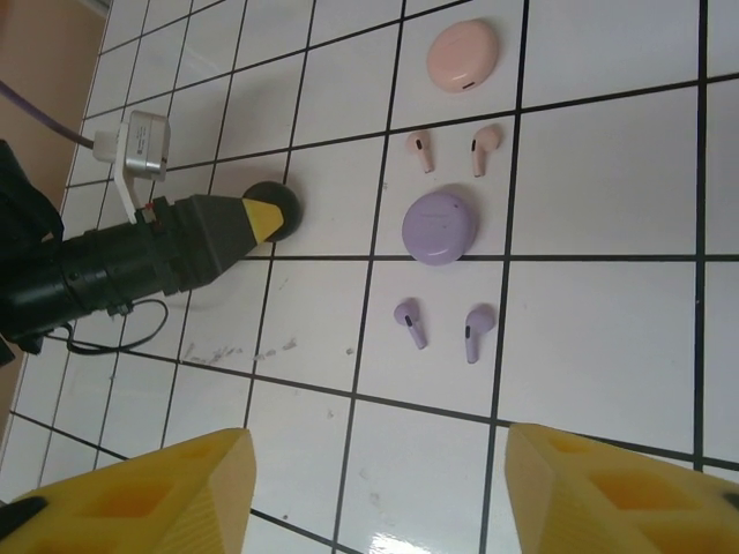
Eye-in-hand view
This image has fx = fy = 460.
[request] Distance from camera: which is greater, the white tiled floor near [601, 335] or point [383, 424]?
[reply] point [383, 424]
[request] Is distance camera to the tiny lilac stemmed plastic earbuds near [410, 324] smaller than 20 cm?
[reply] No.
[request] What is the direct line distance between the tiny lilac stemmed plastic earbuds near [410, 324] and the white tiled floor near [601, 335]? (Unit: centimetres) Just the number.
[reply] 11.2
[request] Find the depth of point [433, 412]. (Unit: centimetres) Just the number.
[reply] 29.0
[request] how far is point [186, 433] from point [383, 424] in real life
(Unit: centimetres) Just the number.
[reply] 20.1
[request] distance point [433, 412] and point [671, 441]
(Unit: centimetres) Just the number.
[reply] 12.7
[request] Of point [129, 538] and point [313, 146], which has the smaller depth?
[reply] point [129, 538]
